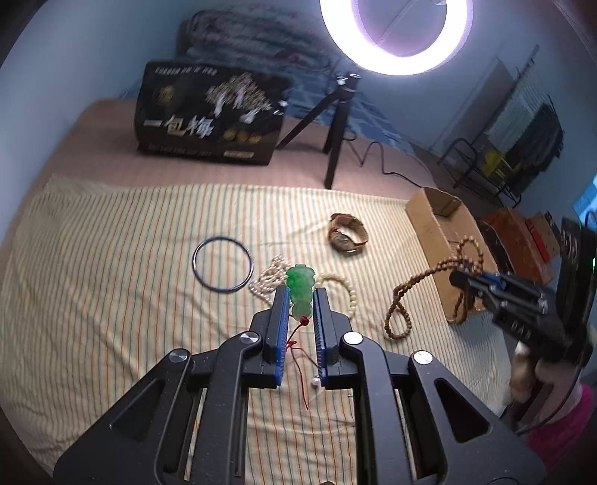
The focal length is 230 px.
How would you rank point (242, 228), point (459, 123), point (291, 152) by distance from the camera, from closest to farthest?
1. point (242, 228)
2. point (291, 152)
3. point (459, 123)

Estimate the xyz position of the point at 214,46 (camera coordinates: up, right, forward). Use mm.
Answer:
(834, -372, 703)

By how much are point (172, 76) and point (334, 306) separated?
0.388 m

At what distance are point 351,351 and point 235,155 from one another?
339mm

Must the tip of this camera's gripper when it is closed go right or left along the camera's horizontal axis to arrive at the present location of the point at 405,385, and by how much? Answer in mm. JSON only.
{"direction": "right", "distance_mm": 34}

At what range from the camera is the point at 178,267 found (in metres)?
0.224

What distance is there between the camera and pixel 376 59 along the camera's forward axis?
254mm

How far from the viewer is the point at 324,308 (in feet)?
0.308

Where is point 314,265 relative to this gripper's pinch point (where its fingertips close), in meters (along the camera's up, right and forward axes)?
(-0.003, 0.020, 0.157)

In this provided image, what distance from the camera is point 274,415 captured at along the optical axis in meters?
0.170

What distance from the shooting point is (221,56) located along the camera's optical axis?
2.471ft

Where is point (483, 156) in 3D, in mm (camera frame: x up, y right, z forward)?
(756, 1757, 1568)

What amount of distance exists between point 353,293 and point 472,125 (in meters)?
2.443

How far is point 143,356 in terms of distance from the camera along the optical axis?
0.519 ft

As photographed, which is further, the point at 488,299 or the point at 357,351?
the point at 488,299

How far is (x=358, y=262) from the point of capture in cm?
31.5

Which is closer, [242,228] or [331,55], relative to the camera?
[242,228]

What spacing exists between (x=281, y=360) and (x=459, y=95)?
2.328 meters

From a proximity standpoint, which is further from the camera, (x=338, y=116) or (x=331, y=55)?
(x=331, y=55)

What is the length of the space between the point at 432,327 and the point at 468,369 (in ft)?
0.405

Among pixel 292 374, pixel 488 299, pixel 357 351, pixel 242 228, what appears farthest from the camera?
pixel 242 228

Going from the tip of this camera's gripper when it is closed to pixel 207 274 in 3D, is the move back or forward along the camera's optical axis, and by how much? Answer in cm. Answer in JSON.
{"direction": "forward", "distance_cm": 10.3}

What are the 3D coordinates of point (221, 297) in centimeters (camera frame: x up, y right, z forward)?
(-6.5, -8.1, 22.4)

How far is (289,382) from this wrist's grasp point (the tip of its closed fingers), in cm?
12.9

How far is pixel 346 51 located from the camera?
0.238 metres

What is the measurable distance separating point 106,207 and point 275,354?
300 millimetres

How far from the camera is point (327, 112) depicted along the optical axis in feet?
2.182
